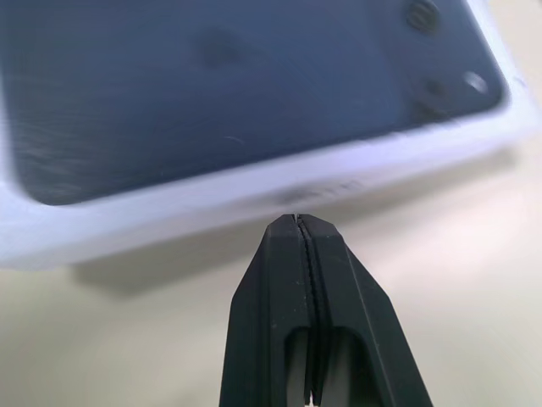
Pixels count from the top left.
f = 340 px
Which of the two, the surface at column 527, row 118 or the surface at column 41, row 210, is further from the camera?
surface at column 527, row 118
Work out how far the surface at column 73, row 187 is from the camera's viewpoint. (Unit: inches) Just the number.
3.2
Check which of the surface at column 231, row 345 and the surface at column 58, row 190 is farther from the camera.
surface at column 58, row 190
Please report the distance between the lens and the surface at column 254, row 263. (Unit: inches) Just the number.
2.9
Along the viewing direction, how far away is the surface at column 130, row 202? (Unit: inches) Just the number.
3.1
